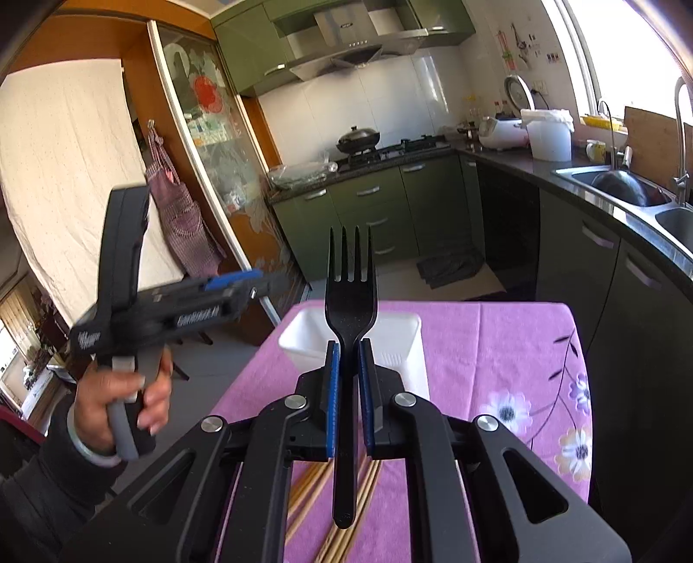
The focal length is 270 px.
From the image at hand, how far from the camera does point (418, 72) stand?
1540mm

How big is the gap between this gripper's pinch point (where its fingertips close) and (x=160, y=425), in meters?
0.173

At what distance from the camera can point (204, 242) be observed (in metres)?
1.235

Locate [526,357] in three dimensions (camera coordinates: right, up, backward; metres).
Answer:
(0.264, -0.104, -0.313)

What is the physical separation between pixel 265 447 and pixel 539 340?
1.360ft

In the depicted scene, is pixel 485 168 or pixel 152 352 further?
pixel 485 168

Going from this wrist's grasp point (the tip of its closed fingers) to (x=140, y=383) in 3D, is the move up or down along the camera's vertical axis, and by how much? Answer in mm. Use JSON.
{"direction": "down", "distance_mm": 32}

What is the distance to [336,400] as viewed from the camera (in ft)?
0.287

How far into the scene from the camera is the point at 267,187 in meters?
1.776

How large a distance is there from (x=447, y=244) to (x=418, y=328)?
68.18 inches

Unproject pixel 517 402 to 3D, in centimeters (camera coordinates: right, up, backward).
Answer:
(22.3, -15.0, -26.6)

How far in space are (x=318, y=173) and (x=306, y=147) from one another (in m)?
0.478

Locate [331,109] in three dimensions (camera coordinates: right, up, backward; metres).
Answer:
(-0.097, 1.387, -1.777)

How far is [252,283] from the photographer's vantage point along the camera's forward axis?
7.73 inches

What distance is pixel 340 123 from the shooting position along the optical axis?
184.0 centimetres

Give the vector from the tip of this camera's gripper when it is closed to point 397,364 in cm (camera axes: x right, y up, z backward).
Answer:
(4.2, -2.7, -7.8)

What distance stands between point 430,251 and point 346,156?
99.4 centimetres

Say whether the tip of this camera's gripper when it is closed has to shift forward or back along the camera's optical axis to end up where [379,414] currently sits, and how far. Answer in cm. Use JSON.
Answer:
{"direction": "back", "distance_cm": 5.3}

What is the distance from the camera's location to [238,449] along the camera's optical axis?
0.065 metres

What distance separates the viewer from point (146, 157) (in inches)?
39.37

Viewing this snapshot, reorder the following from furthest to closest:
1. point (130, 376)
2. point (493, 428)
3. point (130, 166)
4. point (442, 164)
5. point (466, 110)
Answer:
point (466, 110) → point (442, 164) → point (130, 166) → point (130, 376) → point (493, 428)

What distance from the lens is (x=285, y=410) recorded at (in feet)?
0.249

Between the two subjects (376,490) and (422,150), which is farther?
(422,150)

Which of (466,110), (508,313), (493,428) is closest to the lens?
(493,428)

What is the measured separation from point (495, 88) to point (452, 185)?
0.824 meters

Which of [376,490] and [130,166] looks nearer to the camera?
[376,490]

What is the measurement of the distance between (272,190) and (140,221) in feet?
5.807
